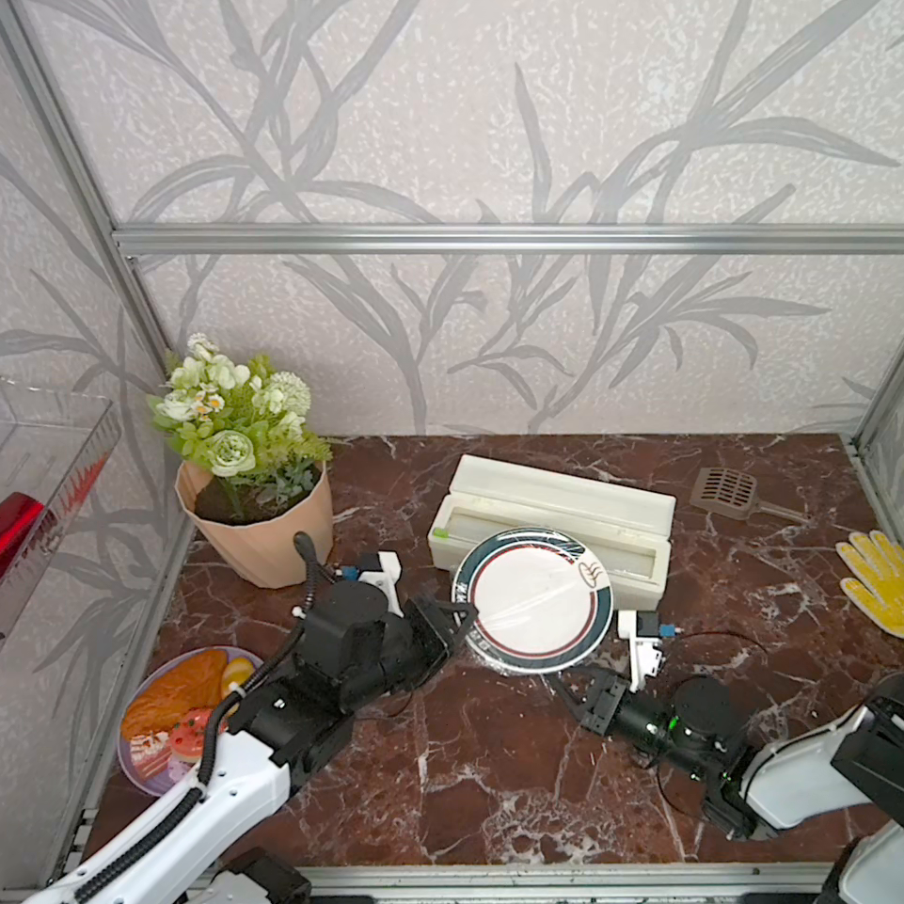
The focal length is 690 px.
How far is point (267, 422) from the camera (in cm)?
85.6
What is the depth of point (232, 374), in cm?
85.9
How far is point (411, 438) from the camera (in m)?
1.253
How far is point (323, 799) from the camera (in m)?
0.846
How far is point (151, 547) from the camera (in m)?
1.107
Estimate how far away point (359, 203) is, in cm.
94.2
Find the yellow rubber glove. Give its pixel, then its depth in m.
(883, 598), 1.016 m
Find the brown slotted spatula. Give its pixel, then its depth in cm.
(728, 491), 112.7 cm
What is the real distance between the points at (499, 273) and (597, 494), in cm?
36.1
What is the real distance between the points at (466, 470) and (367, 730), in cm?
40.8
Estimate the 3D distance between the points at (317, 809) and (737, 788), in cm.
49.4
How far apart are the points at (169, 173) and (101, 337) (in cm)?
24.6
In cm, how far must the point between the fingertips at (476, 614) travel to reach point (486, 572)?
5.6
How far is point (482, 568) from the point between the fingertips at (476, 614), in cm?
5.9
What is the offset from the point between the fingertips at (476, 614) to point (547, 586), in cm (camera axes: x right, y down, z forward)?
8.0, -2.9, 2.0
